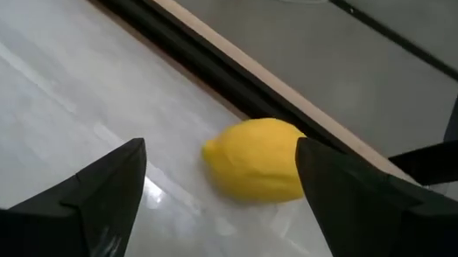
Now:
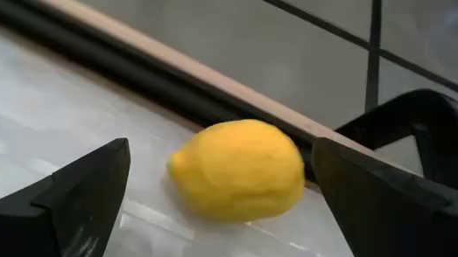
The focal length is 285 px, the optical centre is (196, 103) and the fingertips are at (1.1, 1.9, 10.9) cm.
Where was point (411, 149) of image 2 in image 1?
out of view
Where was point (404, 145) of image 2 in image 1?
[455, 185]
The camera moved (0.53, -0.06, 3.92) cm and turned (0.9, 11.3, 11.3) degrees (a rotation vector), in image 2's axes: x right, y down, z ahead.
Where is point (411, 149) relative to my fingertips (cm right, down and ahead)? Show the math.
In image 1: out of view, so can't triangulate
Estimated depth ≈ 19.7 cm
Right of the camera = (x − centre x) × depth / focal length = (411 − 196) × 19.7 / 285 = 14.9 cm
Down from the camera = (y − centre y) × depth / focal length = (149 − 103) × 19.7 / 285 = 3.2 cm
From the fingertips = (right, down, depth) − fingertips = (14.9, 3.2, 19.7) − (1.1, 1.9, 10.9) = (13.8, 1.3, 8.8) cm
If I closed now, would that point be between the fingertips? no
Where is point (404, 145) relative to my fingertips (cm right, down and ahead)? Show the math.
In image 1: (455, 185)
Lens distortion: small
Corrected for the turn = (455, 185) rotated by (-0.9, -11.3, -11.3) degrees = (377, 138)
Disparity in x = 377 − 404 = -27 px
Pixels from centre = 377 − 196 = 181 px
Depth = (focal length × move right − pixels from centre × move ahead) / disparity = (285 × 0.53 − 181 × 3.92) / (-27) = (151.05 − 709.52) / (-27) = -558.47 / (-27) = 20.7 cm
Right of the camera ≈ 15.3 cm
Down from the camera ≈ 3.1 cm
From the fingertips = (right, down, depth) − fingertips = (15.3, 3.1, 20.7) − (1.1, 1.9, 10.9) = (14.2, 1.2, 9.8) cm
If I closed now, would that point be between the fingertips? no
